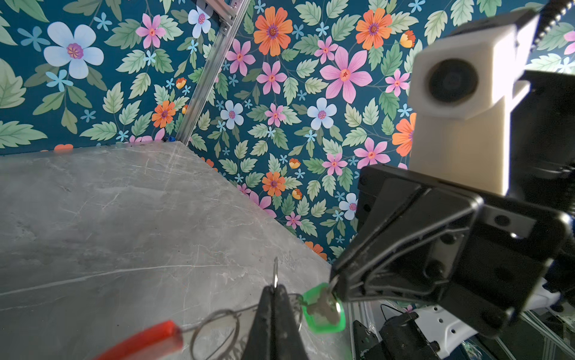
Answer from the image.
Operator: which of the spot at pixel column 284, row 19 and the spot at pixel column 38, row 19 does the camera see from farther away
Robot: spot at pixel column 284, row 19
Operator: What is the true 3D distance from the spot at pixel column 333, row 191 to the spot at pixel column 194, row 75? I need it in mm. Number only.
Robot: 565
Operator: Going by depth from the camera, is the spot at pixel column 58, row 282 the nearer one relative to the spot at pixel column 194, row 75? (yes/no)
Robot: yes
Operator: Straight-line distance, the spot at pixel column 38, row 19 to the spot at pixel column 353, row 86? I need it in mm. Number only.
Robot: 641
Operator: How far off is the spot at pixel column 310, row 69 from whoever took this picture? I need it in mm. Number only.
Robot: 597
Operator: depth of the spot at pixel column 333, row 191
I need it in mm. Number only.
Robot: 672
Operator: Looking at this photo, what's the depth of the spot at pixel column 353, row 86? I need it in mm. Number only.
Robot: 579
